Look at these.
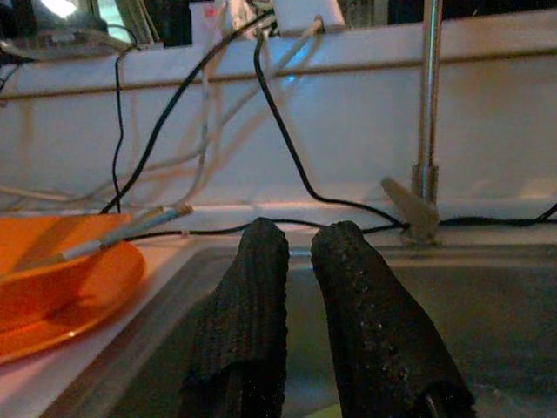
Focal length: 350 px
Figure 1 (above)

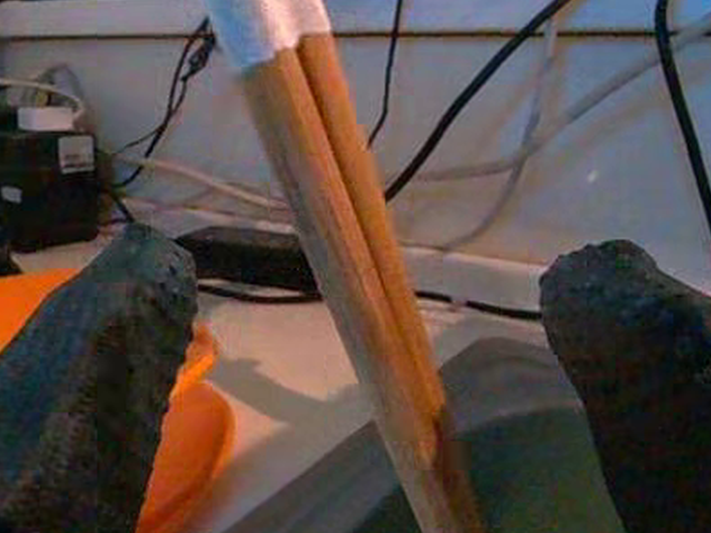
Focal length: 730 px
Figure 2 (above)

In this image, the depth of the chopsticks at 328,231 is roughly 8 cm.
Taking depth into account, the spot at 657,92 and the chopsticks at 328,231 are 42 cm apart.
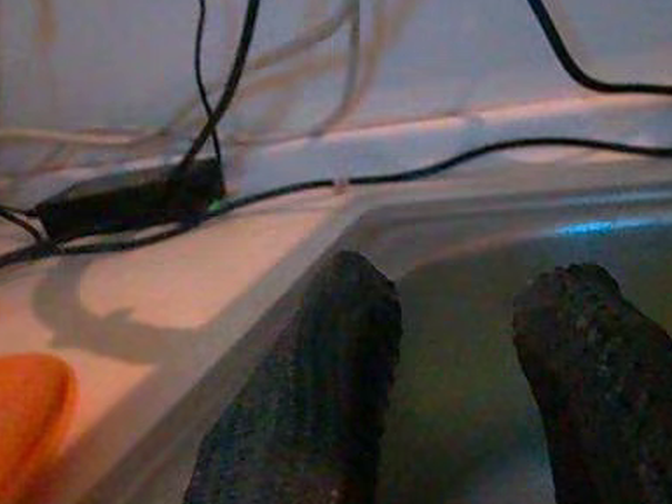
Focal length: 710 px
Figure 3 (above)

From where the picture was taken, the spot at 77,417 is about 30 cm away.
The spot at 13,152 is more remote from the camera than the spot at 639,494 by 56 cm.
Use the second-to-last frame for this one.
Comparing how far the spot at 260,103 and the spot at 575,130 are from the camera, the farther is the spot at 575,130.
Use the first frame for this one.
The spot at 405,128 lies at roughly 40 cm from the camera.
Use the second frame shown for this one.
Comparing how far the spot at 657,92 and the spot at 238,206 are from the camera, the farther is the spot at 238,206.
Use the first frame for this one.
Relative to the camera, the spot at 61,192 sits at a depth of 49 cm.
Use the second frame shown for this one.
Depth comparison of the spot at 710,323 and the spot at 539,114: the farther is the spot at 539,114.
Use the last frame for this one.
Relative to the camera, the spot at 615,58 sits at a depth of 39 cm.
